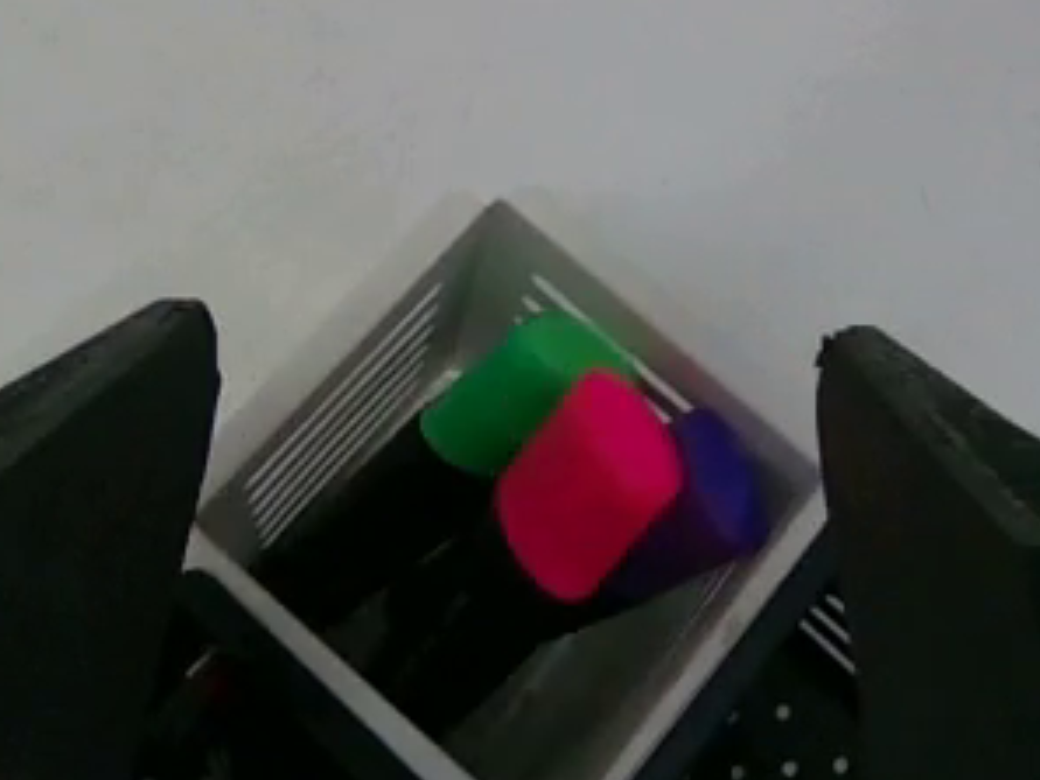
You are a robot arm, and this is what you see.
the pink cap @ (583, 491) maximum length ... 3.5 centimeters
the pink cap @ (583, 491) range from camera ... 22.9 centimeters
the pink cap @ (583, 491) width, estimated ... 2.4 centimeters
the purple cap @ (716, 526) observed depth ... 23.0 centimeters
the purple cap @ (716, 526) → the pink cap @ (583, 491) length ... 2.3 centimeters
